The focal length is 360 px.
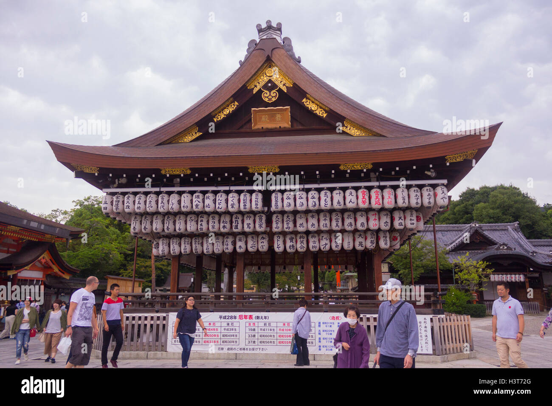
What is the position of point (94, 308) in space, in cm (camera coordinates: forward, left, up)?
(741, 375, -219)

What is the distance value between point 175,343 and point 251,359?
7.86 ft

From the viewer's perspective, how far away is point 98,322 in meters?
12.6

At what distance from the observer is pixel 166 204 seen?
12.0 m

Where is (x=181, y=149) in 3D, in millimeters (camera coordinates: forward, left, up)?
(13203, 3490, 1960)

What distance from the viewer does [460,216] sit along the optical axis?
61594 millimetres

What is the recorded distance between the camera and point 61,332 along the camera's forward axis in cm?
1102

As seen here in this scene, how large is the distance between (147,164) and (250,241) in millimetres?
4288

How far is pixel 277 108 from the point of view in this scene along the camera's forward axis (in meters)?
14.3

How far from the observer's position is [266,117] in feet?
47.3

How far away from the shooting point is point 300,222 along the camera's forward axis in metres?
11.9

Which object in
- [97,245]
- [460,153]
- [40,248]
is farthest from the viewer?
[97,245]

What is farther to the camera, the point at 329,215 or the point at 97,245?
the point at 97,245

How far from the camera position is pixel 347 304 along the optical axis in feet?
36.5

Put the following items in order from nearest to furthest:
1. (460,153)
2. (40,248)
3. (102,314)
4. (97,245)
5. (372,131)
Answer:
(102,314) → (460,153) → (372,131) → (40,248) → (97,245)

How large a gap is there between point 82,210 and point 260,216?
120ft

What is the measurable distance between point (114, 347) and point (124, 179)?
18.2 feet

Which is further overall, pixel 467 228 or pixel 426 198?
pixel 467 228

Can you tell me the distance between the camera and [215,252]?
12578 mm

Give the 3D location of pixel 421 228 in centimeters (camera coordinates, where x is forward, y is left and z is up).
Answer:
(1199, -486, -86)

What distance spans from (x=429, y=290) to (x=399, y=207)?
25.3 m

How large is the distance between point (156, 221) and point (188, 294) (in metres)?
2.97

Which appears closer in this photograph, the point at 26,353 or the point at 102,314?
the point at 102,314
